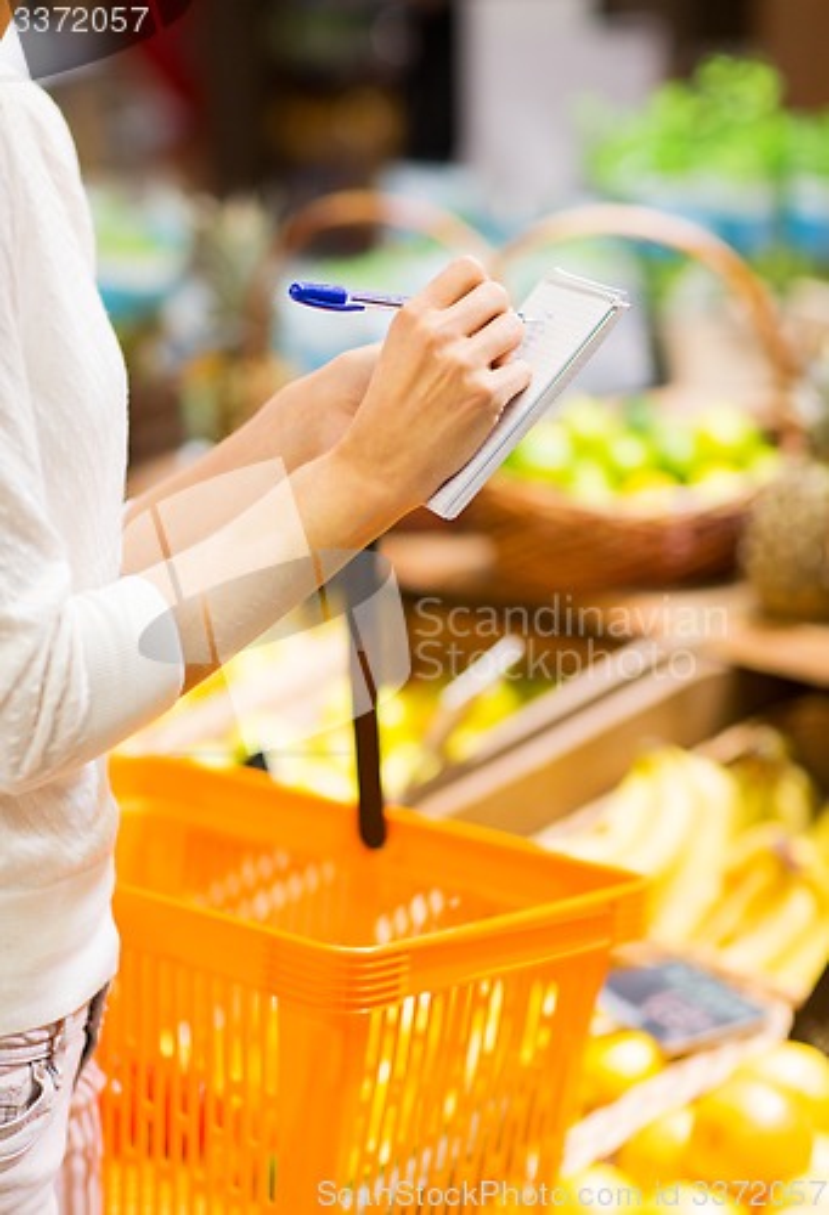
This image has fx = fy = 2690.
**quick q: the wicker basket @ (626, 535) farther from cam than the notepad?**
yep

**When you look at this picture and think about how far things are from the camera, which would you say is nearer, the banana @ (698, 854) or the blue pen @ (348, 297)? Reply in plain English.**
The blue pen, I think.

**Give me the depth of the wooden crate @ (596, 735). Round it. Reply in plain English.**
Estimated at 2.6 metres.

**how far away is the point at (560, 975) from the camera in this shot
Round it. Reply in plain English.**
Its depth is about 1.8 metres.

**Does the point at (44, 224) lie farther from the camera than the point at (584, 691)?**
nope

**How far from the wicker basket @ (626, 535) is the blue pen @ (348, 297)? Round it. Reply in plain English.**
I get 1.2 metres.

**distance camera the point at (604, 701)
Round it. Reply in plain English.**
It's about 2.6 metres away.

